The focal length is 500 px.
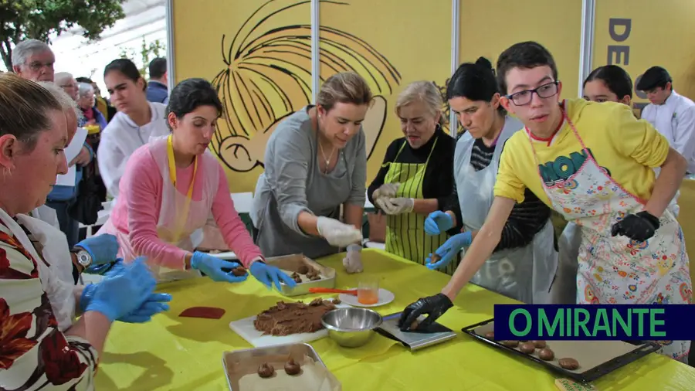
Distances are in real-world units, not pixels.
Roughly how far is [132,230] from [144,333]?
46 cm

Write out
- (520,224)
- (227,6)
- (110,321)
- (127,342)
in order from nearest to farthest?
(110,321) → (127,342) → (520,224) → (227,6)

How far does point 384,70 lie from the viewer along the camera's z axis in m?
4.74

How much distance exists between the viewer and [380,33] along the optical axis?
468 centimetres

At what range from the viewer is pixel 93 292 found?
51.8 inches

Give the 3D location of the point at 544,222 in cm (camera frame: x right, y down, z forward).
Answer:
(82, 11, 208)

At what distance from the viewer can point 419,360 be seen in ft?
4.47

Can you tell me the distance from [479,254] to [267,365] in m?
0.88

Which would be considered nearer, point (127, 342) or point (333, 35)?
point (127, 342)

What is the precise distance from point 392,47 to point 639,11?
116 inches

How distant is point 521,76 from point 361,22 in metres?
3.24

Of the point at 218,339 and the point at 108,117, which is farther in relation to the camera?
the point at 108,117

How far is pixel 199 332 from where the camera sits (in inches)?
61.7

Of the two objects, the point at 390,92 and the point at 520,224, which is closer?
the point at 520,224

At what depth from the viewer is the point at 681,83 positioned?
588cm

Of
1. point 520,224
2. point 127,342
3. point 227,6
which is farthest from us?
point 227,6

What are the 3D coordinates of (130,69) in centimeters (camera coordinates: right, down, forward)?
(-124, -72, 285)

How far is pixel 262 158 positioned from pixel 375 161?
1109 mm

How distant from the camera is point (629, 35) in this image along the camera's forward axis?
17.9 ft

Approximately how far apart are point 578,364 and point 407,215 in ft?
4.53

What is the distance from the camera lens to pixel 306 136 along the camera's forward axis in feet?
7.57

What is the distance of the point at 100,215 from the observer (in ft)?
12.1

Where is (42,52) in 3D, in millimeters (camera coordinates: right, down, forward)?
(-1776, -829, 2896)
